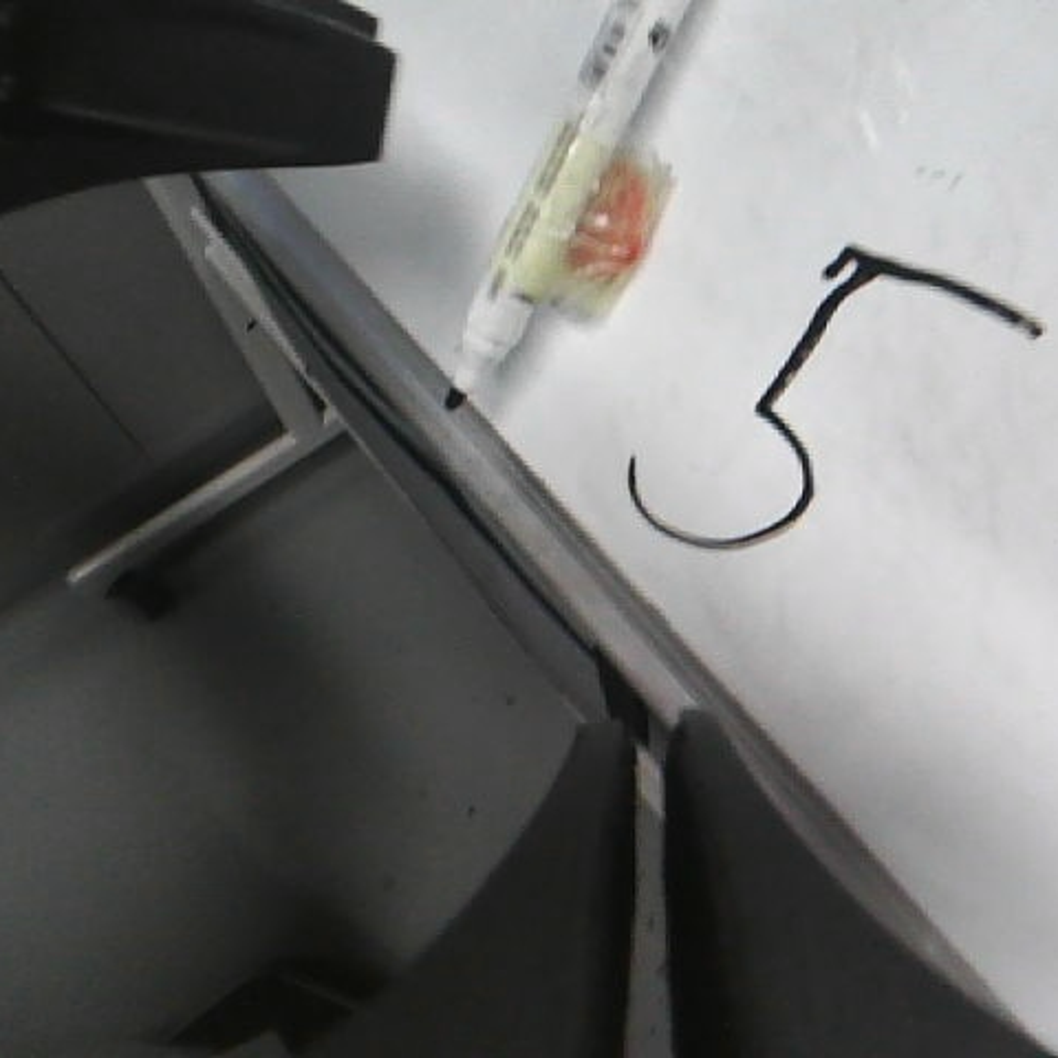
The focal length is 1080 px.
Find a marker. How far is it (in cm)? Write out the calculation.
Position in the image: (635, 34)
Opposite edges: (527, 184), (583, 211)
Apparent size = √((583 - 527)² + (211 - 184)²) = 62 px
True size ≈ 1.5 cm
Distance = focal length × true size / apparent size = 1080 × 1.5 / 62 = 26.1 cm
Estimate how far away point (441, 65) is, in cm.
31.1
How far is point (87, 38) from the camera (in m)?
0.17
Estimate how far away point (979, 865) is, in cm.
24.0
